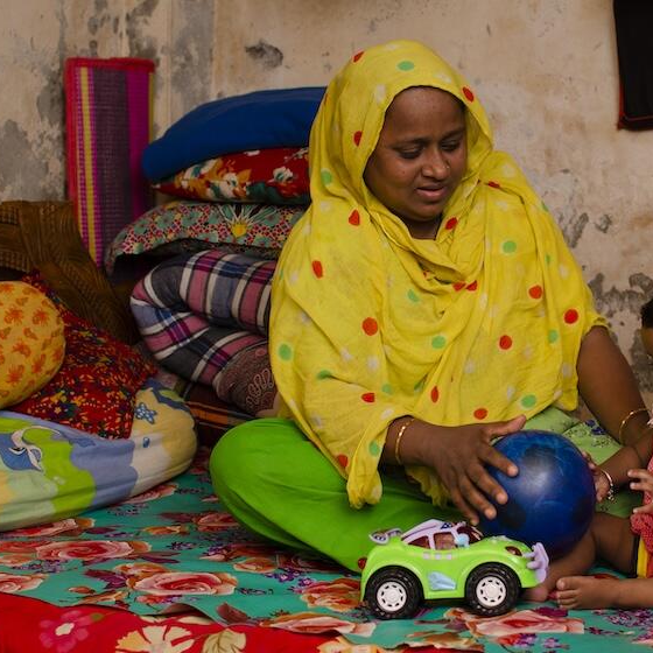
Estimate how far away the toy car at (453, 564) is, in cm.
270.3
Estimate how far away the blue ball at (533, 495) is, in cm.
271.5
